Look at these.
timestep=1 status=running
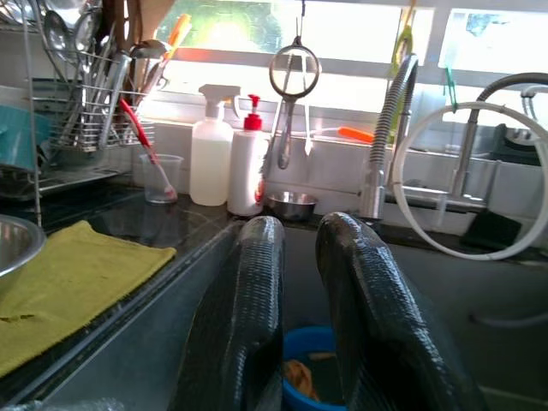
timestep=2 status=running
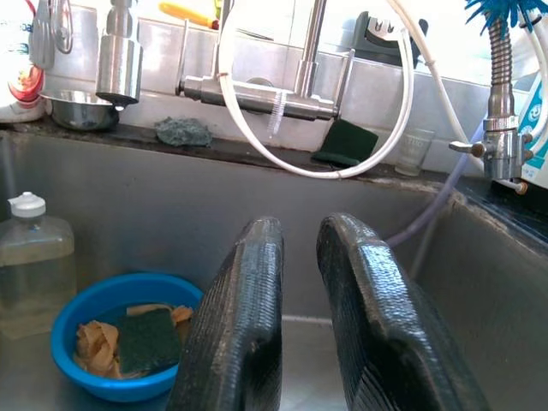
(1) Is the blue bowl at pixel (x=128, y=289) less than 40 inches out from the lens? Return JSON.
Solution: {"value": true}
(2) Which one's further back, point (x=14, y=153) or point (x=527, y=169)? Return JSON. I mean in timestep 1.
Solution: {"value": "point (x=527, y=169)"}
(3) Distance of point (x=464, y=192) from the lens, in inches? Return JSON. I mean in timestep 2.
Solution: {"value_in": 16.4}
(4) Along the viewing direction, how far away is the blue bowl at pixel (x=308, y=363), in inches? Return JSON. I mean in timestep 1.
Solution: {"value_in": 21.2}
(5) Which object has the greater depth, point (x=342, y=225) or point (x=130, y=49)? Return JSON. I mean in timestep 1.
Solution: {"value": "point (x=130, y=49)"}
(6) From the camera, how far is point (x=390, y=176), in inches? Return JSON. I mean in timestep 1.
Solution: {"value_in": 20.5}
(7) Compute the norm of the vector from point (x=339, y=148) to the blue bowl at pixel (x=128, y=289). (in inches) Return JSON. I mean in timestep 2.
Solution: {"value_in": 12.8}
